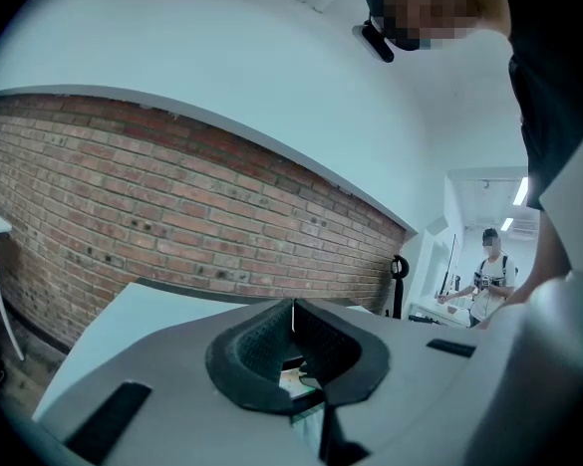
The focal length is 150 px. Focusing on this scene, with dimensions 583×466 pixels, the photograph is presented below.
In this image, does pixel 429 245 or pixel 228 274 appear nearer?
pixel 228 274

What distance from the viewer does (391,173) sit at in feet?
2.853

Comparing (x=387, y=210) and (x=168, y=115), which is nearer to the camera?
(x=168, y=115)

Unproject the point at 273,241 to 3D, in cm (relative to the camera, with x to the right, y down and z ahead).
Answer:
(-8.4, 4.0, 70.4)

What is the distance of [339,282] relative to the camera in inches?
36.99

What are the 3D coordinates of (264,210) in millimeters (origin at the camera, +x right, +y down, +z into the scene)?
(-121, -101, 665)

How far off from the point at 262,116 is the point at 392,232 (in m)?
1.303

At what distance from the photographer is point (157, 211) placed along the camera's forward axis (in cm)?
46.8

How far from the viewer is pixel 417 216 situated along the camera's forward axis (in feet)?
3.733

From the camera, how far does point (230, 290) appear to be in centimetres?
63.9

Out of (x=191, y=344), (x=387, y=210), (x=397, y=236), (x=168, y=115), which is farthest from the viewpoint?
(x=397, y=236)

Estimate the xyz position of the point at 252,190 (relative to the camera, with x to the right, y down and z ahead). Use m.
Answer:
(-0.169, -0.184, 0.628)

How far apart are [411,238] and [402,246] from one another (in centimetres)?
11.9

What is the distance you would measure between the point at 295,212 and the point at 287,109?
0.467 m

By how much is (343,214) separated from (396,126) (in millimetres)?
876

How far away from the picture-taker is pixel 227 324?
0.074m

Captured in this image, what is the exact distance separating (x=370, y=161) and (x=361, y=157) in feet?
0.278

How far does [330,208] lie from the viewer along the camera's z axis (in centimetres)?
83.0

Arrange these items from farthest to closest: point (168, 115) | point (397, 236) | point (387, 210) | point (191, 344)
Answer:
point (397, 236) → point (387, 210) → point (168, 115) → point (191, 344)

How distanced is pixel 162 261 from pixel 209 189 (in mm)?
351

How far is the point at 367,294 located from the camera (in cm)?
111.4

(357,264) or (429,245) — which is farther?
(429,245)

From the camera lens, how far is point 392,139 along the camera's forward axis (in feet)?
2.806
